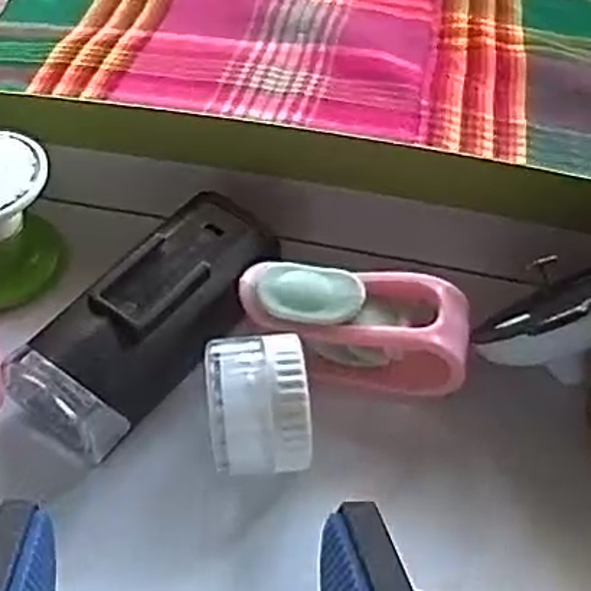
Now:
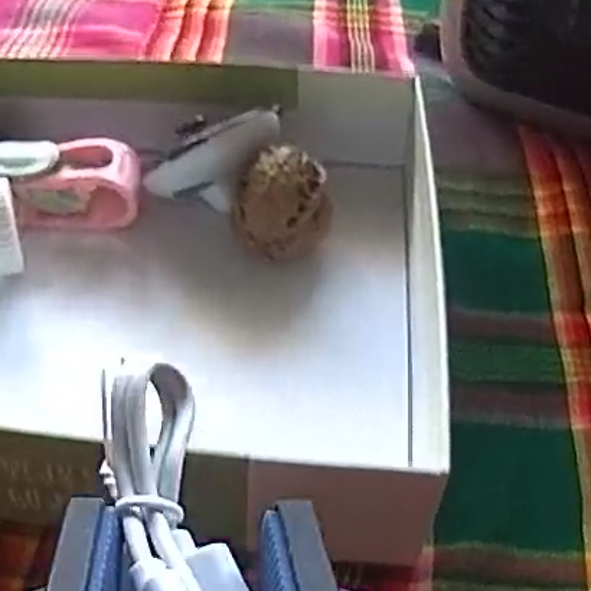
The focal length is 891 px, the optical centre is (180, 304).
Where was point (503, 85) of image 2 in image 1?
out of view
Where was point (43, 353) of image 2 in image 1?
out of view
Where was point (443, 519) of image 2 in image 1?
out of view
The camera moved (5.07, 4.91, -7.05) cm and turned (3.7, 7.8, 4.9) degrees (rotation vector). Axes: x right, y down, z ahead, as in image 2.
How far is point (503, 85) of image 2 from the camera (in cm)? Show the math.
In image 1: out of view, so can't triangulate
Depth by eye ≈ 28.9 cm
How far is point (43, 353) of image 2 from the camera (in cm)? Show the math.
In image 1: out of view, so can't triangulate
Depth by eye ≈ 23.2 cm
